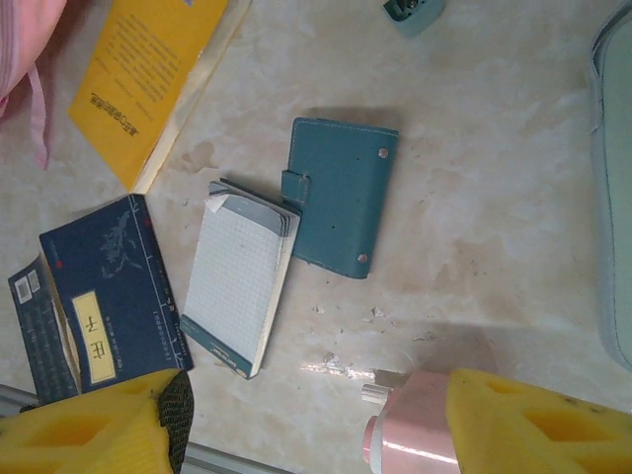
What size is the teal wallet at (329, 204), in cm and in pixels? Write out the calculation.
Actual span ≈ 10.4 cm
Opposite edges: (316, 265), (347, 122)
Apparent span = √((347 − 316)² + (265 − 122)²) = 146 px
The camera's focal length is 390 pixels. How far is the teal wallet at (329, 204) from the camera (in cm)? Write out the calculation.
Depth = focal length × actual span / apparent span = 390 × 10.4 / 146 = 27.8 cm
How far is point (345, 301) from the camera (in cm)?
29.7
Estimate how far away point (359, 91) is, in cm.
28.1
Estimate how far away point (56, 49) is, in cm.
44.7
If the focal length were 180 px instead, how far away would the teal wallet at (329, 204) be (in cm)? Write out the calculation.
Depth = focal length × actual span / apparent span = 180 × 10.4 / 146 = 12.8 cm
